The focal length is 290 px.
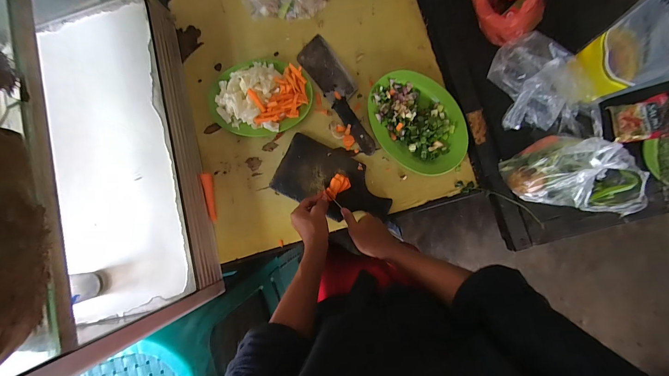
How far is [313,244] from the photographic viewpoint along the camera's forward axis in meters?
0.479

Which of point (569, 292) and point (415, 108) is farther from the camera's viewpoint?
point (569, 292)

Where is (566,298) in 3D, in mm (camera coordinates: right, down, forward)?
(1159, 552, 1439)

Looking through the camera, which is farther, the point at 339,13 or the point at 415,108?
the point at 339,13

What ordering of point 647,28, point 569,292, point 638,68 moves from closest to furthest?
1. point 647,28
2. point 638,68
3. point 569,292

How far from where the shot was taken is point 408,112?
632 mm

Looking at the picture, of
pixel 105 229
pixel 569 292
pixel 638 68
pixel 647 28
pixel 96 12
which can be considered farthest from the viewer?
pixel 569 292

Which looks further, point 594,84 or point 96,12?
point 96,12

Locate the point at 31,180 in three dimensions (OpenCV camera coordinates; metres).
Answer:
(-0.362, -0.009, 0.344)

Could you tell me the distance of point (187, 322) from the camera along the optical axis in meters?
0.572

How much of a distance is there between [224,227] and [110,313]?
0.959 ft

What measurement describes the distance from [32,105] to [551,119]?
0.857 meters

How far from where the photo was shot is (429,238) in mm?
1447

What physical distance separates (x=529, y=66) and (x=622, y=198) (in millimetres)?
314

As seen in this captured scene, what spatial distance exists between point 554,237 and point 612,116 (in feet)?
0.912

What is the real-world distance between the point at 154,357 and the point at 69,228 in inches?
12.18

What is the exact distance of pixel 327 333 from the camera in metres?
0.297

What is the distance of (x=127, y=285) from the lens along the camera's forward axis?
2.123 feet

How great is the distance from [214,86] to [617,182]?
0.888 m

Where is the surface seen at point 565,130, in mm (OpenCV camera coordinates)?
(484, -120, 603)

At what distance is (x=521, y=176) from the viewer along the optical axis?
0.554 meters

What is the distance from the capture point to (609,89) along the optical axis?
1.743 ft

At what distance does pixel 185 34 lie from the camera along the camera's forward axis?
0.778 meters
